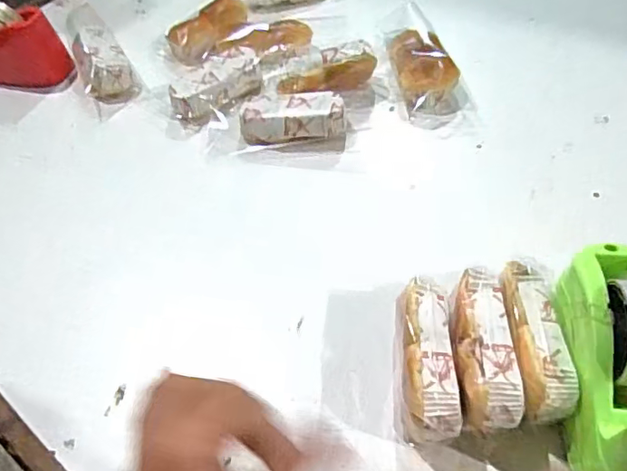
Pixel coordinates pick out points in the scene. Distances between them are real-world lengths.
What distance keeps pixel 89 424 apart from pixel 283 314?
0.207 m

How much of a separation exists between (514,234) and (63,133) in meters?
0.621

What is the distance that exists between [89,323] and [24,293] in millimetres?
88

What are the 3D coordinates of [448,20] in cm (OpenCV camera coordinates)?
(22.0, -34.9, 86.4)

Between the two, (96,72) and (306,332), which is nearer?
(306,332)

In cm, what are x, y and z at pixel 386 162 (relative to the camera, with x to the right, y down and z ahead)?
(9.2, -9.2, 67.5)

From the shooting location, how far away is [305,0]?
90.5 centimetres

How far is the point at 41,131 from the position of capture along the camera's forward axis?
769mm

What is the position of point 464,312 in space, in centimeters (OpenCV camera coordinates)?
(13.1, 6.7, 46.4)

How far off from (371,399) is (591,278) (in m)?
0.215

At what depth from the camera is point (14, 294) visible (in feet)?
1.919

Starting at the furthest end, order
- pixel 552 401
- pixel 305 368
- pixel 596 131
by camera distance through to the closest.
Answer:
pixel 596 131 > pixel 305 368 > pixel 552 401

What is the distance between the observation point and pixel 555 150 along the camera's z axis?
658mm

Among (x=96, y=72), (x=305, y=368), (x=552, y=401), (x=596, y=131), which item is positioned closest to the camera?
(x=552, y=401)

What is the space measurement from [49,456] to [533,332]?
17.05 inches

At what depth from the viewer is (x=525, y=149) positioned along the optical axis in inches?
26.24

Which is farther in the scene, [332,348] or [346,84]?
[346,84]

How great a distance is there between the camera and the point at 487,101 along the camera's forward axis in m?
0.723

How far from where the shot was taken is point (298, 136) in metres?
0.682

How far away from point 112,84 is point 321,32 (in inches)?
12.80

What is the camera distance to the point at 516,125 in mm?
691

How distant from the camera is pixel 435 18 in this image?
2.845 feet

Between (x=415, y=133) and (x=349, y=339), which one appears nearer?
(x=349, y=339)
